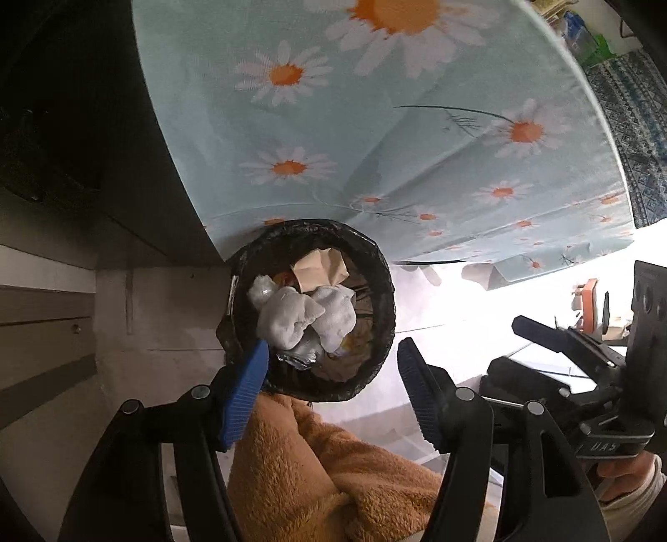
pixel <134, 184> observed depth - 158 millimetres
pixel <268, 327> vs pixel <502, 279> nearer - Pixel <268, 327>
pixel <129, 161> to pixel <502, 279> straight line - 963 millimetres
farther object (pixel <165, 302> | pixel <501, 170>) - Pixel <165, 302>
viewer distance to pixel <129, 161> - 121 millimetres
